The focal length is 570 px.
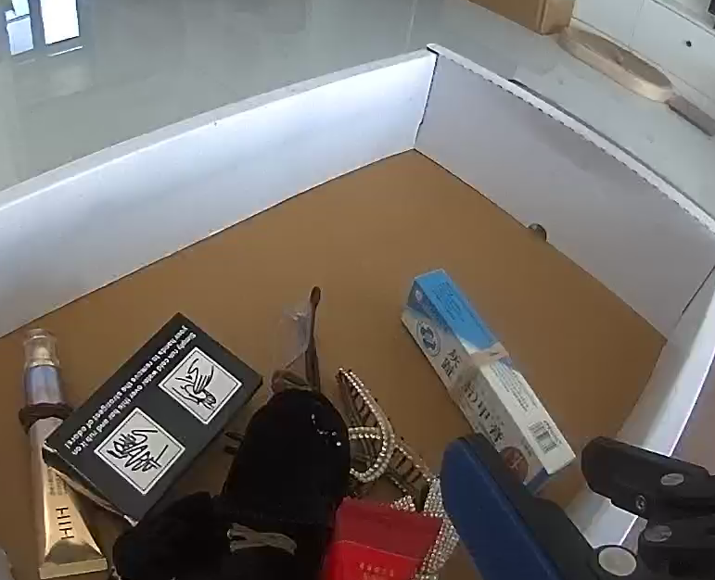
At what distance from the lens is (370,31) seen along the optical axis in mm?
2233

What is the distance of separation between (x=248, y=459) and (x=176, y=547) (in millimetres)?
46

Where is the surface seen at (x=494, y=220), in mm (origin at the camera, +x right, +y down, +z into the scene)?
(114, -55, 456)

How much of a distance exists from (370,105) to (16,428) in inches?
12.80

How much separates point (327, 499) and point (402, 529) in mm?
31

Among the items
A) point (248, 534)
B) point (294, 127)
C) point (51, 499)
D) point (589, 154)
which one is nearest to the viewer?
point (248, 534)

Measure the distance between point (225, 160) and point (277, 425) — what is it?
0.594 ft

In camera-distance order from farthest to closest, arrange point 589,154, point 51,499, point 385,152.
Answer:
point 385,152 > point 589,154 > point 51,499

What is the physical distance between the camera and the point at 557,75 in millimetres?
2253

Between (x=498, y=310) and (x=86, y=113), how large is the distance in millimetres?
1493

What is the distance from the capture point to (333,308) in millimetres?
351

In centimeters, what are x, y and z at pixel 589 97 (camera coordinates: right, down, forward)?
(100.9, -76.9, 216.1)

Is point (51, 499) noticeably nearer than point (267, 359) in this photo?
Yes

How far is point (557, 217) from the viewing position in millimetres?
441

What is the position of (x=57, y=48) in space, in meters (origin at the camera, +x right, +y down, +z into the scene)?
(-1.059, -0.908, 1.752)

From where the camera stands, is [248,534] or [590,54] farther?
[590,54]

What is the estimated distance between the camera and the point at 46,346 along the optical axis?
0.27 m

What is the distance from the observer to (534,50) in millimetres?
2422

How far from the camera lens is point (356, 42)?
212.5cm

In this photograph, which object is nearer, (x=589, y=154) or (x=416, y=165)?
(x=589, y=154)

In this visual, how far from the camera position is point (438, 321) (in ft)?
1.08

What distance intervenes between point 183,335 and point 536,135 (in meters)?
0.31

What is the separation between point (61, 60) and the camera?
167.7cm
